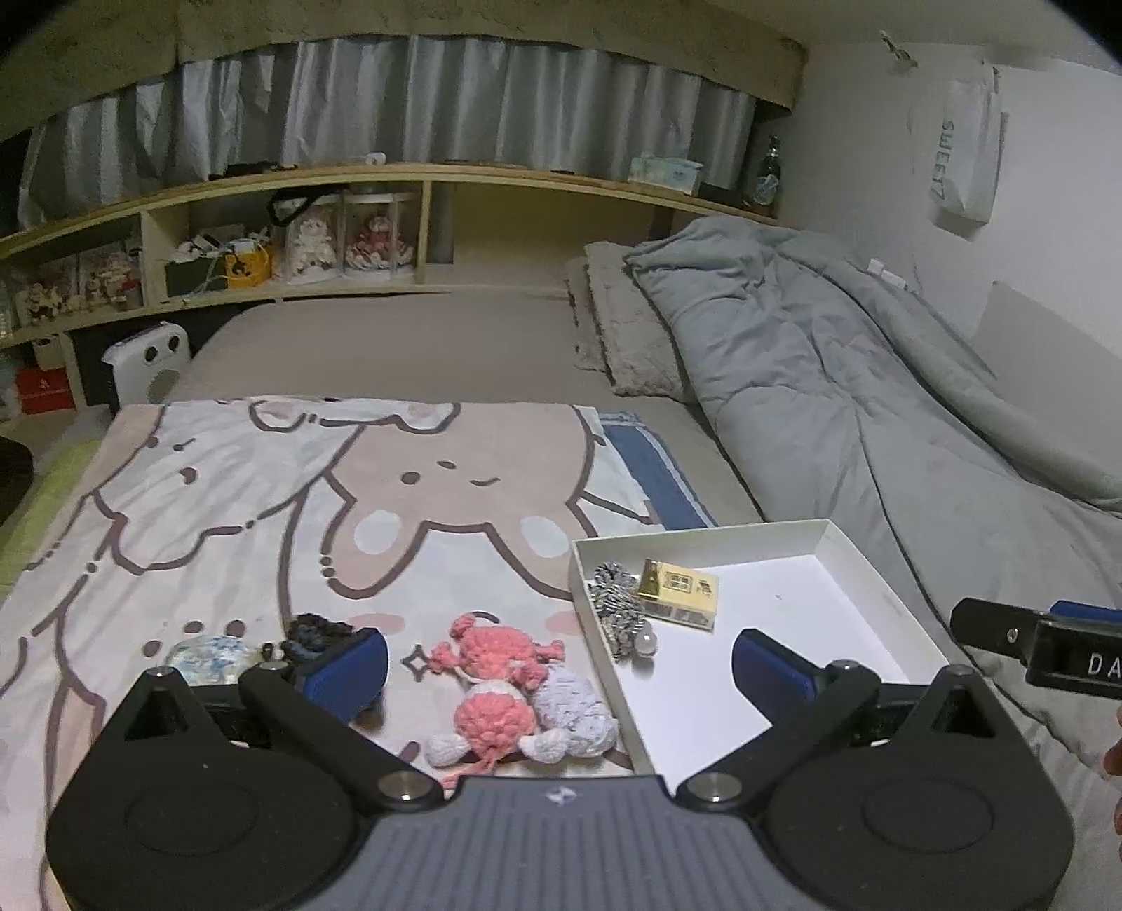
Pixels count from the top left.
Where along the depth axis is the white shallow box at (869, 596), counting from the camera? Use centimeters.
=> 48 centimeters from the camera.
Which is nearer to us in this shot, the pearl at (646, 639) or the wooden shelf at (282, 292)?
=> It looks like the pearl is nearer.
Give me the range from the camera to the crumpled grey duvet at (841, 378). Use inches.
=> I'd estimate 27 inches.
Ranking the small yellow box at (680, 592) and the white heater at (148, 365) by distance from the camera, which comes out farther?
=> The white heater is farther.
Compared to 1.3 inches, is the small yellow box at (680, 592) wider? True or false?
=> true
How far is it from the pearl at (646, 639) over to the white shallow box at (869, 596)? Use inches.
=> Roughly 11 inches in a straight line.
